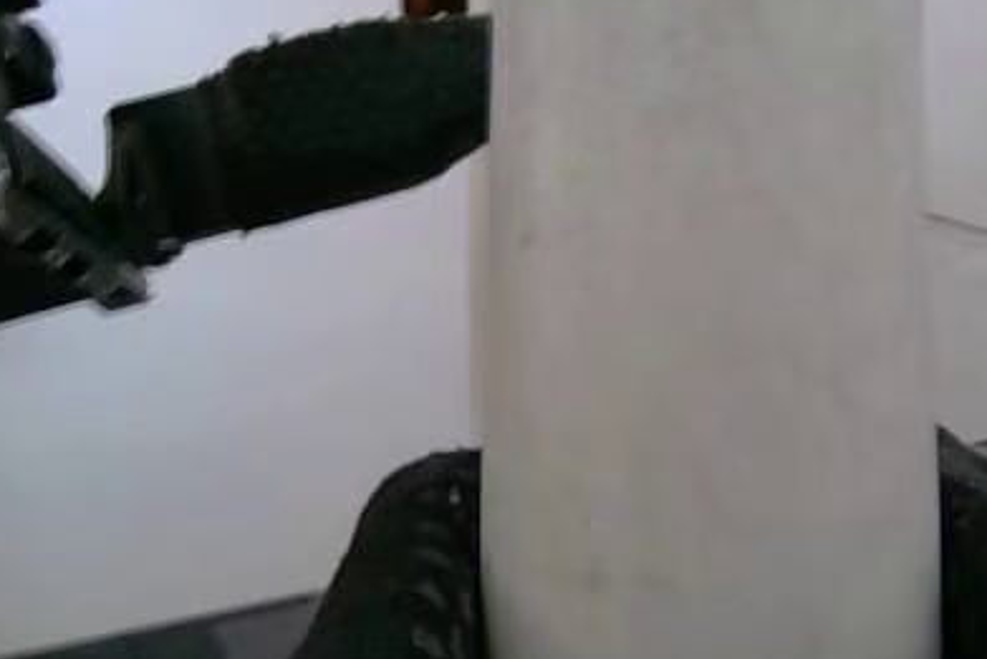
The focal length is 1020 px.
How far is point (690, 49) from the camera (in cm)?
6.4
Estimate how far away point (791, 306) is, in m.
0.06
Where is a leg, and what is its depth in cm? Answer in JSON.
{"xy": [705, 433], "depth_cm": 6.3}
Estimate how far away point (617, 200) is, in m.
0.07
